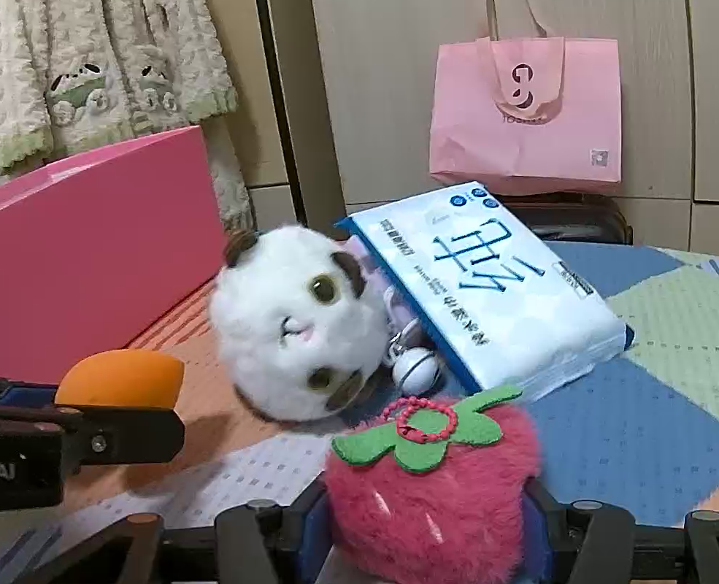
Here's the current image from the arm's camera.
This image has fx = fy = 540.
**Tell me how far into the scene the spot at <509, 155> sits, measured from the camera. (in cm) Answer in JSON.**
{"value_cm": 83.3}

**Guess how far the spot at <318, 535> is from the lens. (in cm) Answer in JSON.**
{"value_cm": 11.0}

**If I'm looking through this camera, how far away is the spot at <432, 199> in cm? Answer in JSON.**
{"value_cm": 26.2}

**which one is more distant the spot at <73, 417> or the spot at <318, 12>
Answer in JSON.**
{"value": "spot at <318, 12>"}

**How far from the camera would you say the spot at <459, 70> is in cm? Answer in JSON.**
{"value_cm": 87.4}

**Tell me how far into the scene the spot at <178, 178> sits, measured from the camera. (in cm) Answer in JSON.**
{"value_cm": 35.5}

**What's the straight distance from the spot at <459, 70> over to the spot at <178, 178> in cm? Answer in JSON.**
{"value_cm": 66.7}

